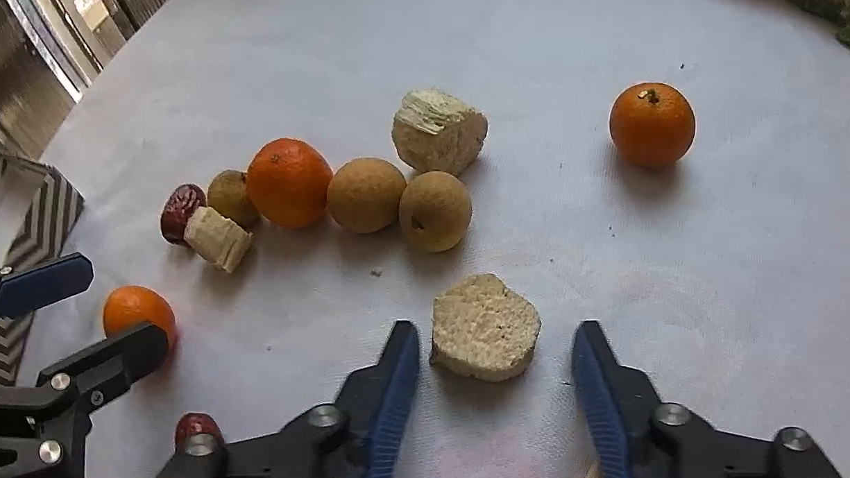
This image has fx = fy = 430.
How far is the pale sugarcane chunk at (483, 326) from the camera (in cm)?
11.9
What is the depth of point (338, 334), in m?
0.13
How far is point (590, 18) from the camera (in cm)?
20.9
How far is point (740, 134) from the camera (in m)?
0.16
